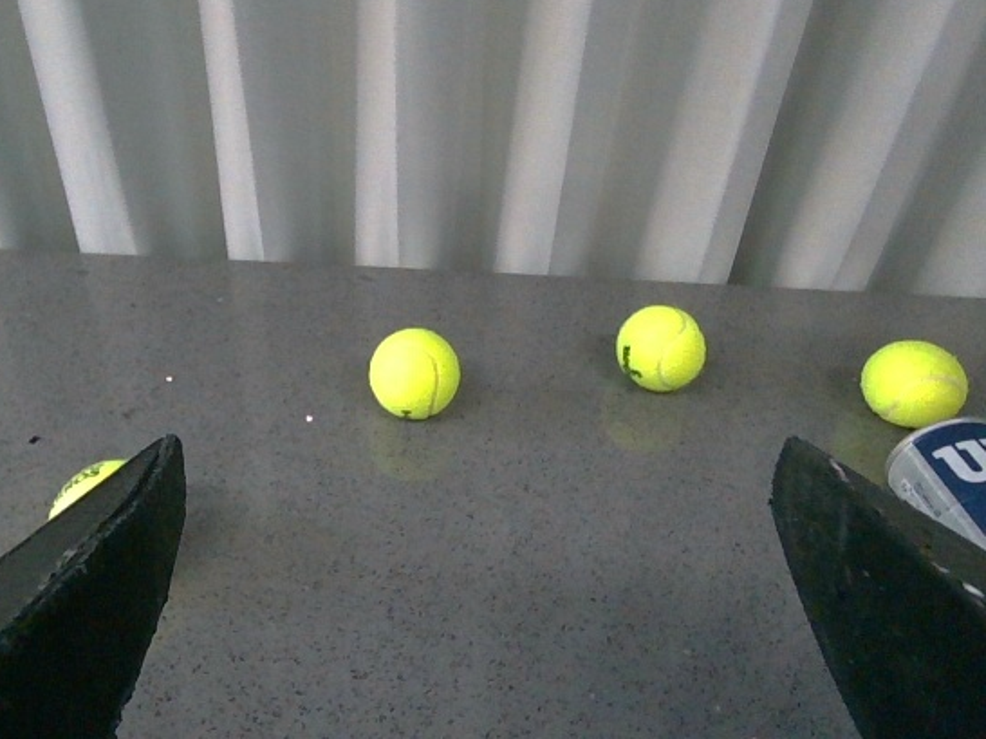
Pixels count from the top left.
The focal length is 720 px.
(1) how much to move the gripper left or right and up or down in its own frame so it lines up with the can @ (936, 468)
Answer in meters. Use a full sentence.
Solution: In gripper coordinates, pointing the fingers straight at the can @ (936, 468) calls for a shift of 0.29 m to the right and 0.21 m down.
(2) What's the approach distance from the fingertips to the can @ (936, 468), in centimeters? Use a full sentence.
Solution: The forward offset of the can @ (936, 468) from the gripper's fingertips along the tool axis is 23 cm.
